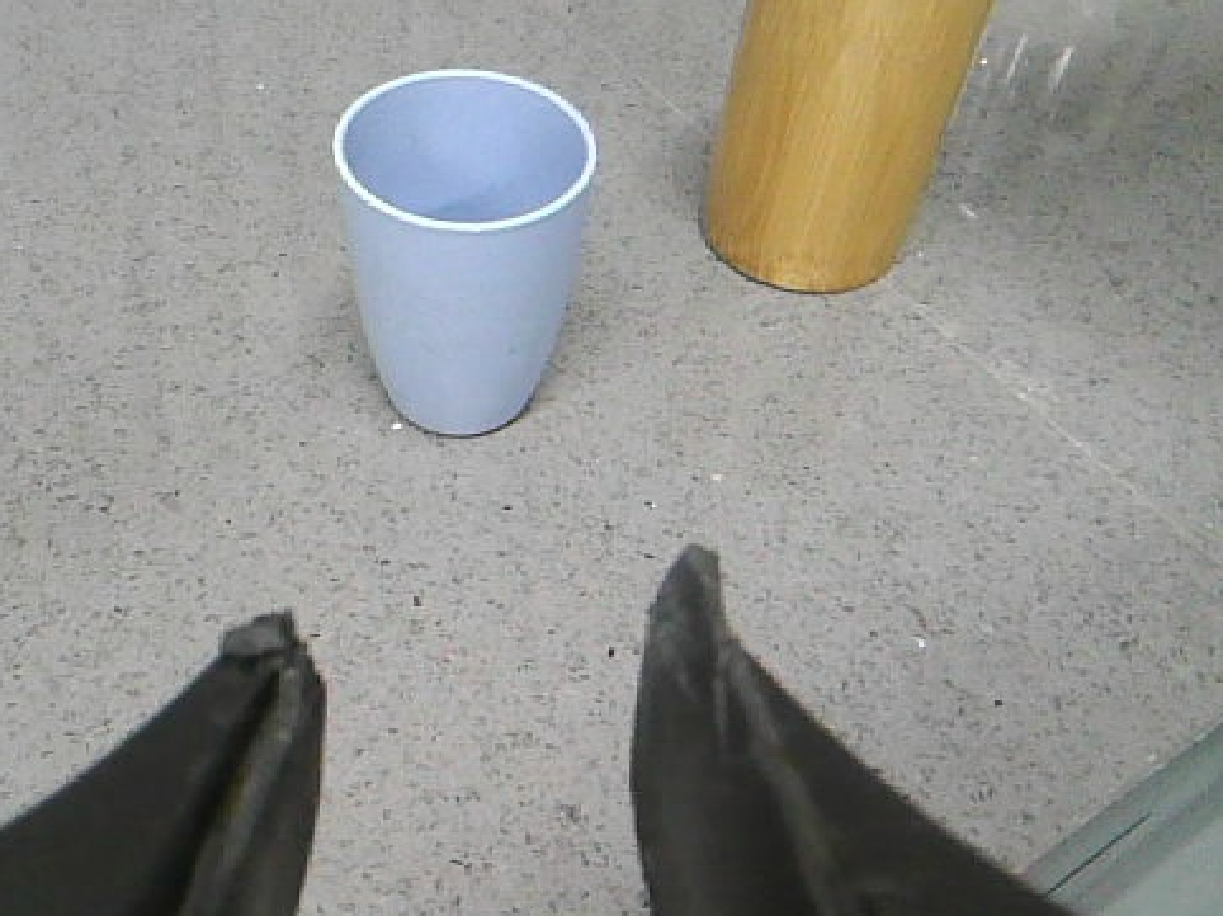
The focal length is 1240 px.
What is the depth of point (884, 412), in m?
0.45
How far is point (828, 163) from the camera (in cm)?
44.8
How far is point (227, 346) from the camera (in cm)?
46.0
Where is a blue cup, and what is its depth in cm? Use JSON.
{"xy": [468, 163], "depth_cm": 41.5}
